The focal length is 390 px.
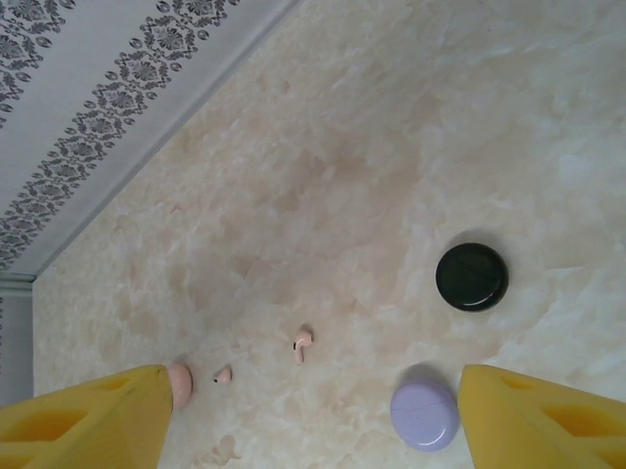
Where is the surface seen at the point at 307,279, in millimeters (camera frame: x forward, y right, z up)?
(376, -5, -40)

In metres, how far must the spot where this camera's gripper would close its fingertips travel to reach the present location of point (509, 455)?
0.043

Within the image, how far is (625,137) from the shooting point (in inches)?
9.51

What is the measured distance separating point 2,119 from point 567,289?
2.174 ft

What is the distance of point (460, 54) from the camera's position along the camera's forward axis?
1.040ft

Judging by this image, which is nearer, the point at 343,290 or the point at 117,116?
the point at 343,290

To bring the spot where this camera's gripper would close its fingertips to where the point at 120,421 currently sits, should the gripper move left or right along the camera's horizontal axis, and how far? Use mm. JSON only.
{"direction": "left", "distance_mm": 37}

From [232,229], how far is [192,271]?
0.282ft

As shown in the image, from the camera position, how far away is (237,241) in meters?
0.446

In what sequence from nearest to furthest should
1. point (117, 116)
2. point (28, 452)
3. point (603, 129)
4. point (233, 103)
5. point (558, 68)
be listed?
point (28, 452), point (603, 129), point (558, 68), point (233, 103), point (117, 116)

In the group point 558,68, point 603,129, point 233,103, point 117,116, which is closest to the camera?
point 603,129

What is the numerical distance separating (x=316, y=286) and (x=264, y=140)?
7.37 inches

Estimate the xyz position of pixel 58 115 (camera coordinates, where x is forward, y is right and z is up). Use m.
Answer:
(0.525, -0.352, 0.170)

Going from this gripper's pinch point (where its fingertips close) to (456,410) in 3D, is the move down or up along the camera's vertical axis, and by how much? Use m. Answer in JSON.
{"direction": "down", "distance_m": 0.085}

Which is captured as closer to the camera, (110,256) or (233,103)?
(233,103)

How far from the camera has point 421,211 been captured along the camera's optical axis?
1.039 feet

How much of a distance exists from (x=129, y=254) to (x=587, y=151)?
580 mm

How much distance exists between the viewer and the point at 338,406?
334 millimetres

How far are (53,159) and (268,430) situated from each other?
0.522 m

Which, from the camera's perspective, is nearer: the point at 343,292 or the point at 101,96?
the point at 343,292

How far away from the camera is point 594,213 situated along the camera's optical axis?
24.5 centimetres

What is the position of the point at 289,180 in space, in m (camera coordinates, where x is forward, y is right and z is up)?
(0.412, -0.026, 0.062)

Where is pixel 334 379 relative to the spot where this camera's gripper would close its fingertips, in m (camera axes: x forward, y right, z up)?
(0.247, 0.018, -0.090)

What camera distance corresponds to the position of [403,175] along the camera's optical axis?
0.332 m

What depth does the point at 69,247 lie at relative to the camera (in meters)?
0.731

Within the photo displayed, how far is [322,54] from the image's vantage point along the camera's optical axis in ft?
1.349

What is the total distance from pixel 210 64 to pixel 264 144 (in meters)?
0.173
